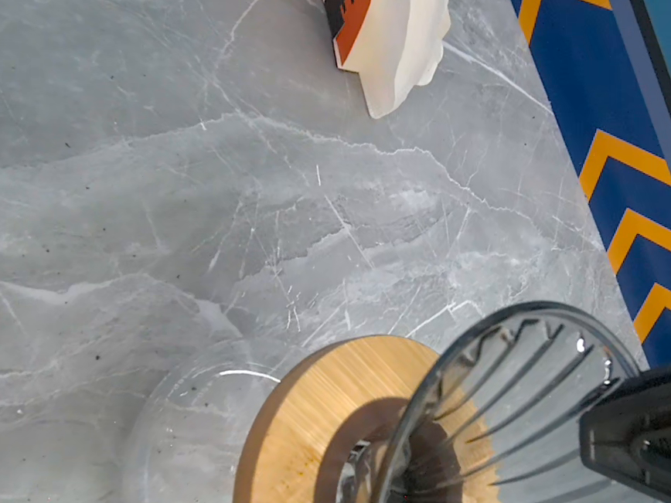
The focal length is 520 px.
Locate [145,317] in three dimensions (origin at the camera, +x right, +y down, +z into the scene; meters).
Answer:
(-0.089, 0.030, 0.250)

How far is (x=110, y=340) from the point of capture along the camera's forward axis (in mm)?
239

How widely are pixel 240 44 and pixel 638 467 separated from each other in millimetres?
278

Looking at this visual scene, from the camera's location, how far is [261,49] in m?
0.32

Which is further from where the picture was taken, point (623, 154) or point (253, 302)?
point (623, 154)

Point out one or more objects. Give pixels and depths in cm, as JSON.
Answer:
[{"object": "carafe", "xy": [190, 456], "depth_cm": 24.5}]

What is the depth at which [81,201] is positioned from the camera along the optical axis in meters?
0.25

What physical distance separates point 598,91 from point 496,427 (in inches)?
18.55

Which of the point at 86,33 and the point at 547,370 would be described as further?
the point at 86,33

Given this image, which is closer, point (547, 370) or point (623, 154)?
point (547, 370)

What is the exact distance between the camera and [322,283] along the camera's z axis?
307mm

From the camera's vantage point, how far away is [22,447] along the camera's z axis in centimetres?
21.2

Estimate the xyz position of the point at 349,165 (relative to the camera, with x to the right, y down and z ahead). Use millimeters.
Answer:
(10, -49, 338)

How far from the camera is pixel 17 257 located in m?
0.23

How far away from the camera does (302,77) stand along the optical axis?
0.33 metres

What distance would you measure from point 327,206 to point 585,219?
289mm

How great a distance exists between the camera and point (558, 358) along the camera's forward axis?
0.448 feet

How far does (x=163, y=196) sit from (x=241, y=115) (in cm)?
6.6
